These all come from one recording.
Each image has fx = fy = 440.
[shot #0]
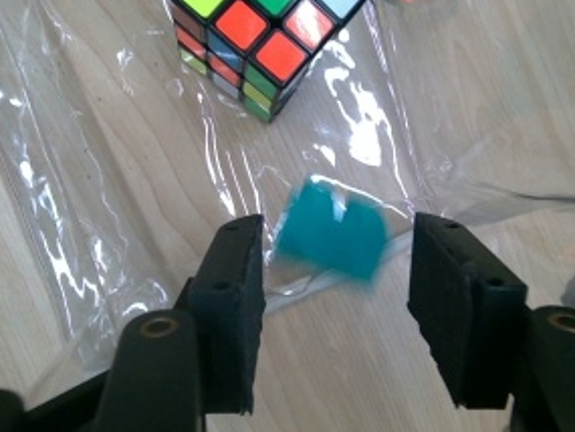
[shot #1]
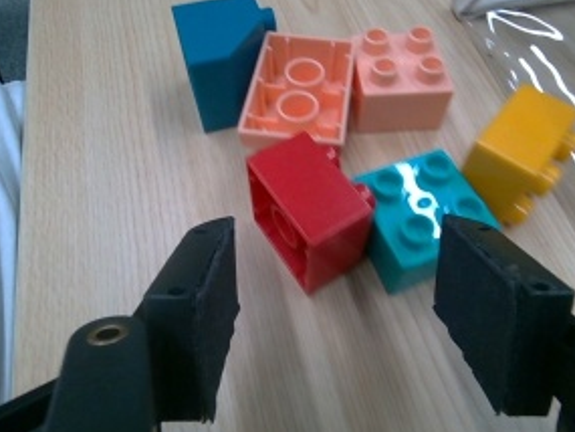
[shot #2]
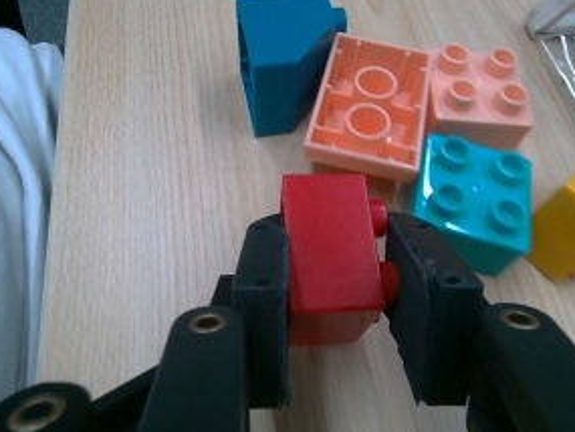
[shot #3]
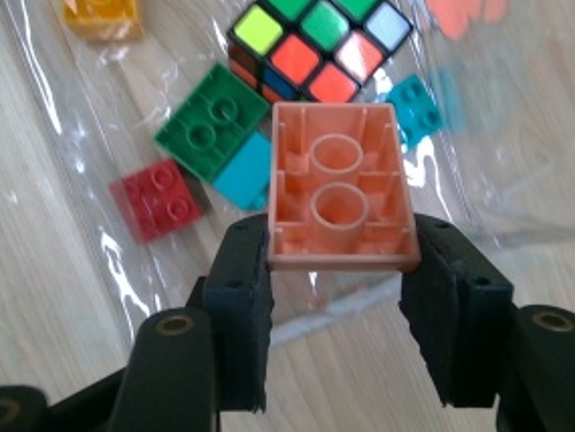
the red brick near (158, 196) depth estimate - 205 mm
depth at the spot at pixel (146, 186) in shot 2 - 139 mm
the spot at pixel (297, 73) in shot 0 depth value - 170 mm
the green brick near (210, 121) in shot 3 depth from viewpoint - 207 mm
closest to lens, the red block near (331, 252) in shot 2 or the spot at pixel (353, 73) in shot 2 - The red block near (331, 252) in shot 2
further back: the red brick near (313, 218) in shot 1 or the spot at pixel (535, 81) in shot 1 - The spot at pixel (535, 81) in shot 1
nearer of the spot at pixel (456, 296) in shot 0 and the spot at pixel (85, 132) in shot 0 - The spot at pixel (456, 296) in shot 0
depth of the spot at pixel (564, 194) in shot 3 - 256 mm
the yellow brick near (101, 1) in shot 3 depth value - 200 mm
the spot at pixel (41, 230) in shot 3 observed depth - 216 mm
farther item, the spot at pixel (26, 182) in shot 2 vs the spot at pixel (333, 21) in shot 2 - The spot at pixel (26, 182) in shot 2
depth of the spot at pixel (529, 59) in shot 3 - 253 mm
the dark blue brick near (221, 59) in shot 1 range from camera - 138 mm
